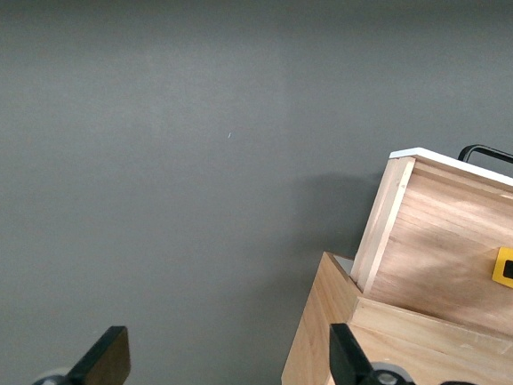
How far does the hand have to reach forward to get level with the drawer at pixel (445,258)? 0.323 m in the pointing direction.
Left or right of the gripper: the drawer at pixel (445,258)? I'm going with right.
